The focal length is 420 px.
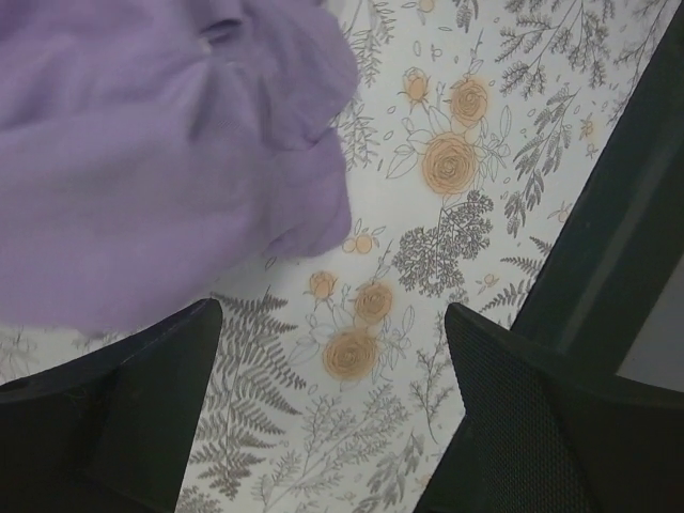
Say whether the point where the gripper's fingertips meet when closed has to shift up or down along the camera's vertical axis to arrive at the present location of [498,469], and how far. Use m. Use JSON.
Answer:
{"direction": "down", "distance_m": 0.033}

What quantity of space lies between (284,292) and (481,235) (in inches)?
5.68

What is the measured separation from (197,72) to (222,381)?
0.20m

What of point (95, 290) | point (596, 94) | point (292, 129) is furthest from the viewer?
point (596, 94)

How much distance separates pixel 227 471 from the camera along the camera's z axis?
0.30m

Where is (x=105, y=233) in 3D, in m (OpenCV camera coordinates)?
(-0.086, -0.010, 0.157)

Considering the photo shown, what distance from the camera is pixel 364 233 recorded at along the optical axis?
277 millimetres

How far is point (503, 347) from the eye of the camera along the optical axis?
0.10 meters

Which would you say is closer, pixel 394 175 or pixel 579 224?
pixel 394 175

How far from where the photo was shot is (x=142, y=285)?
0.17 metres

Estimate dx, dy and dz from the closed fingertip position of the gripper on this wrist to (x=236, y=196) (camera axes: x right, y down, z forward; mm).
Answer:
(-35, -42, 7)

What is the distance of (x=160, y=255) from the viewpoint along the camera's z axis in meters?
0.17

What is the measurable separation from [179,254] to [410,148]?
168 millimetres

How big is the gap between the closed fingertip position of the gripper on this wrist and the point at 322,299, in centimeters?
13.2

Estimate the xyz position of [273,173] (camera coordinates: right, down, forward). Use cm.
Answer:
(-2.5, -3.6, 17.7)

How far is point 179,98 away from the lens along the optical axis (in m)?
0.13

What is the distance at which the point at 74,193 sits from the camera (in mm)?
137

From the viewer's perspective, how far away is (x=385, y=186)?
272 millimetres

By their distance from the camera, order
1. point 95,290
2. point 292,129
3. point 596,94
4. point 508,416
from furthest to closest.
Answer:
point 596,94 → point 292,129 → point 95,290 → point 508,416

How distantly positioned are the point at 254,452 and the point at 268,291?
0.397 feet

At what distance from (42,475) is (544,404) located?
8.5 centimetres

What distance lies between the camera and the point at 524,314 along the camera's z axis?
1.064 feet

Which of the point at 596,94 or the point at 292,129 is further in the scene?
the point at 596,94

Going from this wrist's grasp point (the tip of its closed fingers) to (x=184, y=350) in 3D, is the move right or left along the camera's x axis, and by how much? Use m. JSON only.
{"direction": "left", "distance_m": 0.040}

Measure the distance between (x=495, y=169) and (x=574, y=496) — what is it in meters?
0.25

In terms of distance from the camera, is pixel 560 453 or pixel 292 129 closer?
pixel 560 453

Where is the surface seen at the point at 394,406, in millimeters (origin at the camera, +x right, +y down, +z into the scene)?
(46, 111, 316)
